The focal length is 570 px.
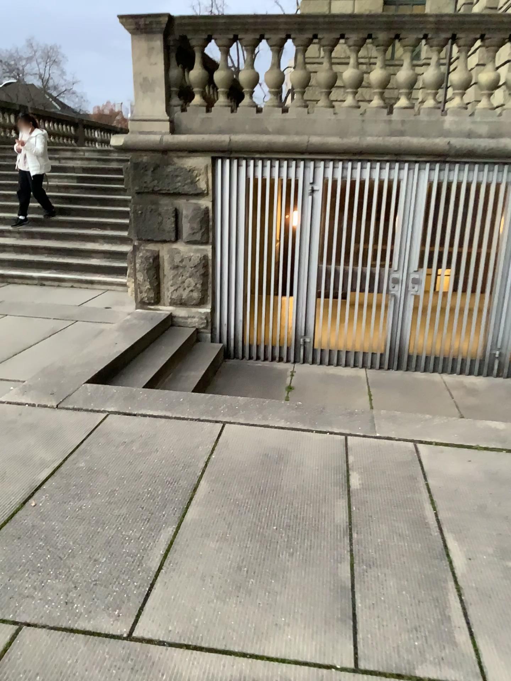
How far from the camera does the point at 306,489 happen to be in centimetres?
279

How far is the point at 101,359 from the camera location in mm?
4555

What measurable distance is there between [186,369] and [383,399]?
172 cm

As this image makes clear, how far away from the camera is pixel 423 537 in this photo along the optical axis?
2438 mm

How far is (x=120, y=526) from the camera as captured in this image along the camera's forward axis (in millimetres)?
2426

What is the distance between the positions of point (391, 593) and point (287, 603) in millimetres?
398

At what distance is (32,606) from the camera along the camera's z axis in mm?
1962

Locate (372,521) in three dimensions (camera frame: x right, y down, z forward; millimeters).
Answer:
(532, 848, 2545)

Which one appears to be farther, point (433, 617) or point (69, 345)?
point (69, 345)

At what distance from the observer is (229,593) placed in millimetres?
2076

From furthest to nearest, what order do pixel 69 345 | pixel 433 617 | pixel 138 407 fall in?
pixel 69 345, pixel 138 407, pixel 433 617

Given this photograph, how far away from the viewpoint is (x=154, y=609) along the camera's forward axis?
6.49ft

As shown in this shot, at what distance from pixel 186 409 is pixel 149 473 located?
824 millimetres

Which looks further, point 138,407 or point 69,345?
point 69,345

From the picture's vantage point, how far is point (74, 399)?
375 centimetres

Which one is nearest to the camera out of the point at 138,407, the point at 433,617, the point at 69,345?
the point at 433,617

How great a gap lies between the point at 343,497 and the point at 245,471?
532mm

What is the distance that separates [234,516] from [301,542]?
0.34m

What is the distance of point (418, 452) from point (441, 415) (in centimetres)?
64

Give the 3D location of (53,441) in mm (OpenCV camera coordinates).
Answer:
(-1126, 608, 3164)

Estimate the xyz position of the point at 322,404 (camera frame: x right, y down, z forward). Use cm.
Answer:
(46, 49, 385)

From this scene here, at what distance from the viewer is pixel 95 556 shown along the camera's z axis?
223cm
